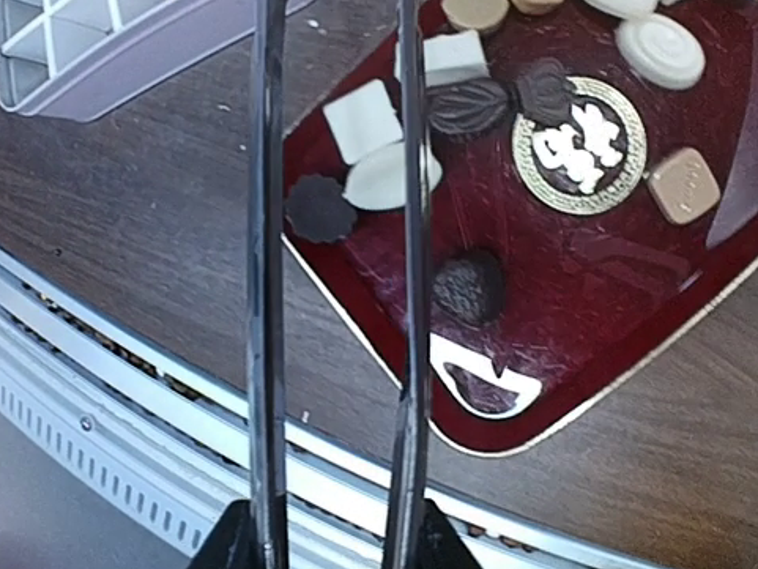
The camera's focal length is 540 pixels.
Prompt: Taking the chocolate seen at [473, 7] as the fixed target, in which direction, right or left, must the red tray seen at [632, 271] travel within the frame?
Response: left

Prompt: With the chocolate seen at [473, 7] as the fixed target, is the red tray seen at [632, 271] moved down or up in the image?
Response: up

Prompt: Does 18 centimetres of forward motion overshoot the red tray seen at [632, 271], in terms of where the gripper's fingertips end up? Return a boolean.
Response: true

